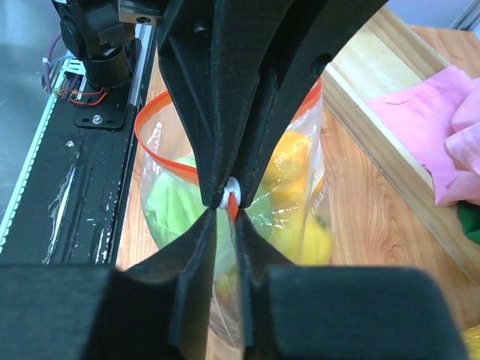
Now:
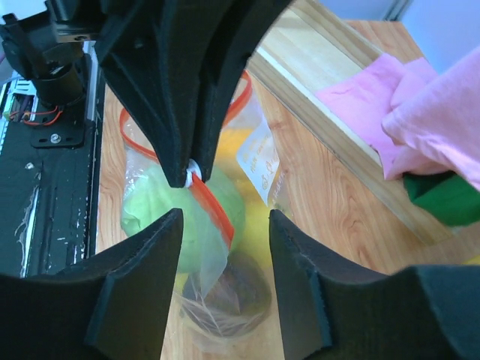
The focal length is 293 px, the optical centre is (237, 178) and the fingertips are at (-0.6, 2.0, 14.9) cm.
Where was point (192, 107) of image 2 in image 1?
[244, 110]
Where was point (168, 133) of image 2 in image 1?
[212, 139]
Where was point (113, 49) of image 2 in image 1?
[170, 31]
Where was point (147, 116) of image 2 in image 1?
[195, 117]
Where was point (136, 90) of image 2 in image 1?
[187, 83]
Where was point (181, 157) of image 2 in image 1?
[220, 170]
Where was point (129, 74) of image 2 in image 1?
[183, 63]
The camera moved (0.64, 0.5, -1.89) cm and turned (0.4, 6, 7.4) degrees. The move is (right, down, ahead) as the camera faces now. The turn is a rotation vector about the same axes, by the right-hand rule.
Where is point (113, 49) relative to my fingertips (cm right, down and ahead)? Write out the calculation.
In image 1: (170, 31)
Lens distortion: too large to triangulate
Estimated depth: about 12.9 cm
Right of the camera = (x - centre x) * depth / focal length = (113 - 237) * 12.9 / 293 = -5.5 cm
Down from the camera = (y - centre y) * depth / focal length = (49 - 178) * 12.9 / 293 = -5.7 cm
From the fingertips = (right, down, depth) - fingertips = (-5.5, -5.7, 12.9) - (-0.6, 2.0, 14.9) = (-4.9, -7.7, -2.0) cm
Would closing now pinch that exact spot? no
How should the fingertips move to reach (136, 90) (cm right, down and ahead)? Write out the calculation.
In image 1: (187, 83)
Lens distortion: small
With the camera's turn undone = (187, 83) rotated by (-0.4, -6, -7.4) degrees = (143, 92)
Shift in x = 143 - 136 = 7 px, too small to triangulate
Estimated depth: about 14.1 cm
Right of the camera = (x - centre x) * depth / focal length = (136 - 237) * 14.1 / 293 = -4.9 cm
Down from the camera = (y - centre y) * depth / focal length = (90 - 178) * 14.1 / 293 = -4.2 cm
From the fingertips = (right, down, depth) - fingertips = (-4.9, -4.2, 14.1) - (-0.6, 2.0, 14.9) = (-4.3, -6.2, -0.8) cm
Would closing now pinch that exact spot? no
